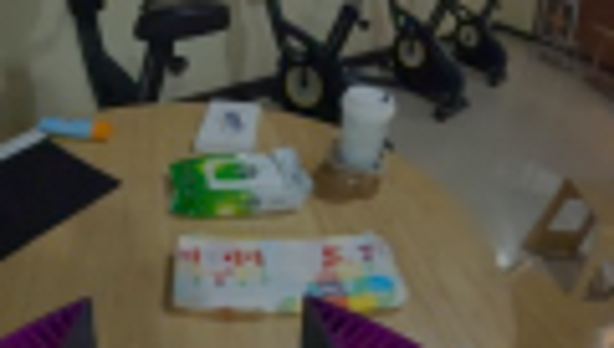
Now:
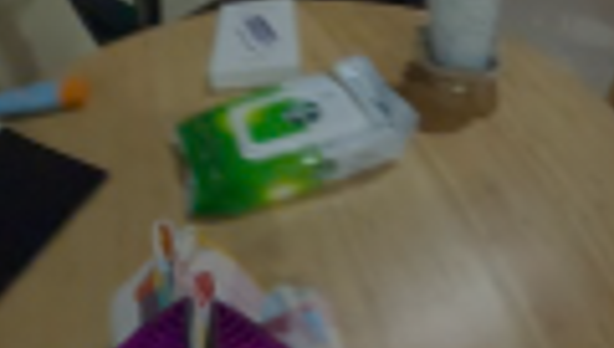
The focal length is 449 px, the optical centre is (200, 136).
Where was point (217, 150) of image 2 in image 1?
[193, 180]
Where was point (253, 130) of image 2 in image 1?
[216, 174]
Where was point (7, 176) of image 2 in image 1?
[50, 169]
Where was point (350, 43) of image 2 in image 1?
[289, 140]
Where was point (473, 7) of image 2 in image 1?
[366, 130]
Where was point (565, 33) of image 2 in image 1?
[507, 179]
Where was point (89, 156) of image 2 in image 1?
[108, 169]
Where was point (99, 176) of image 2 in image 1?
[115, 182]
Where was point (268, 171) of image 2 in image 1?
[220, 197]
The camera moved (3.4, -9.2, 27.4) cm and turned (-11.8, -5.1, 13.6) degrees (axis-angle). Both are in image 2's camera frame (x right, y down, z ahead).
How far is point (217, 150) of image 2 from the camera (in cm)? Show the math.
Same point in image 1: (193, 180)
Lens distortion: small
With the camera's turn undone = (193, 180) rotated by (11.8, 5.1, -13.6) degrees = (232, 84)
Parallax in y = 84 − 150 = -66 px
Pixels from centre = 84 − 136 = -52 px
Depth = (focal length × move down − pixels from centre × move ahead) / parallax = (449 × (-9.2) − (-52) × 27.4) / (-66) = (-4130.8 − (-1424.8)) / (-66) = -2706 / (-66) = 41.0 cm
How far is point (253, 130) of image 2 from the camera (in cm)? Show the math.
Same point in image 1: (216, 174)
Lens distortion: small
With the camera's turn undone = (216, 174) rotated by (11.8, 5.1, -13.6) degrees = (254, 72)
Parallax in y = 72 − 130 = -58 px
Pixels from centre = 72 − 136 = -64 px
Depth = (focal length × move down − pixels from centre × move ahead) / parallax = (449 × (-9.2) − (-64) × 27.4) / (-58) = (-4130.8 − (-1753.6)) / (-58) = -2377.2 / (-58) = 41.0 cm
